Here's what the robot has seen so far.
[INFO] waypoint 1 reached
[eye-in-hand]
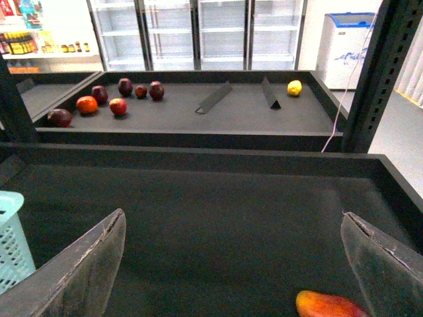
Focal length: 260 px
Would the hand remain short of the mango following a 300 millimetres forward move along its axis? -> No
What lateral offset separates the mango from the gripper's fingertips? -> Right: 189 millimetres
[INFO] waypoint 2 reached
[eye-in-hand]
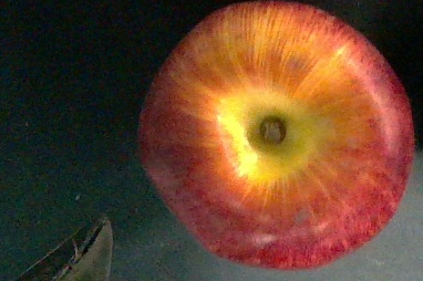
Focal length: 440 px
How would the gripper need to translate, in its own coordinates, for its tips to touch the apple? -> Left: 3 millimetres, up: 16 millimetres and forward: 19 millimetres
